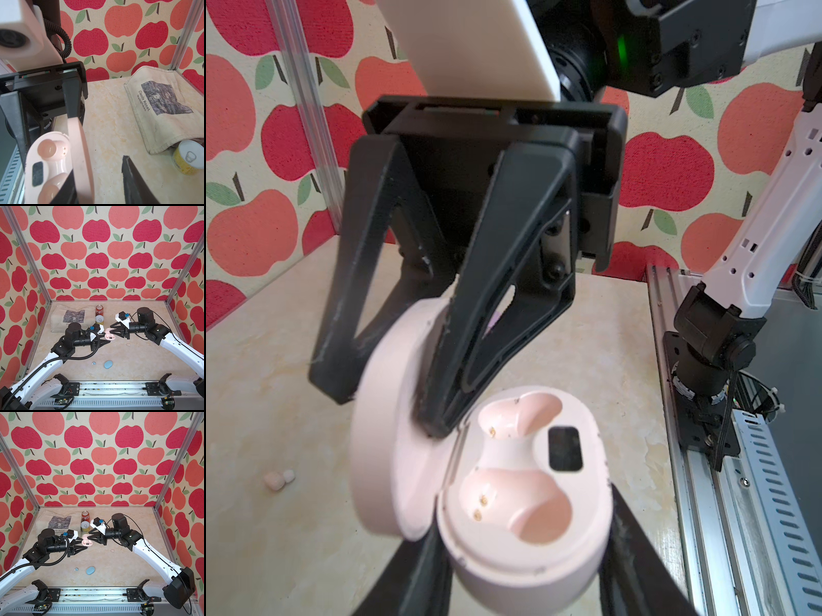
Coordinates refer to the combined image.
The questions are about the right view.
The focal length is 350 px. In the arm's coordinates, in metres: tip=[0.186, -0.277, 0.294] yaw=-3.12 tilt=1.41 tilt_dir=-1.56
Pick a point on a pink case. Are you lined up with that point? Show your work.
Pink case: at (517, 480)
Going straight down, the gripper lands at: (524, 497)
Error right in the picture ≈ -0.001 m
Error up in the picture ≈ -0.006 m, after correcting for the viewing angle (in raw pixels, the point is above the landing spot)
Picture right, in the arm's axes = (cos(yaw), sin(yaw)) = (cos(-3.12), sin(-3.12)) = (-1.000, -0.022)
Picture up, in the arm's axes = (-sin(yaw), cos(yaw)) = (0.022, -1.000)
Move = error right × picture right + error up × picture up = -0.001 × (-1.000, -0.022) + (-0.006) × (0.022, -1.000) = (0.001, 0.006) m
Goal = tip + move = (0.186, -0.277) + (0.001, 0.006) = (0.187, -0.271) m
Length of the move = √(0.001² + 0.006²) = 0.006 m
Lined up (within 0.02 m)? 0.006 < 0.02, so yes
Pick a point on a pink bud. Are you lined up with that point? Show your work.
Pink bud: at (277, 479)
Going straight down, the gripper lands at: (524, 497)
Error right in the picture ≈ -0.258 m
Error up in the picture ≈ 0.148 m
Picture right, in the arm's axes = (cos(yaw), sin(yaw)) = (cos(-3.12), sin(-3.12)) = (-1.000, -0.022)
Picture up, in the arm's axes = (-sin(yaw), cos(yaw)) = (0.022, -1.000)
Move = error right × picture right + error up × picture up = -0.258 × (-1.000, -0.022) + 0.148 × (0.022, -1.000) = (0.261, -0.142) m
Goal = tip + move = (0.186, -0.277) + (0.261, -0.142) = (0.447, -0.419) m
Length of the move = √(0.261² + (-0.142)²) = 0.297 m
Lined up (within 0.02 m)? 0.297 ≥ 0.02, so no
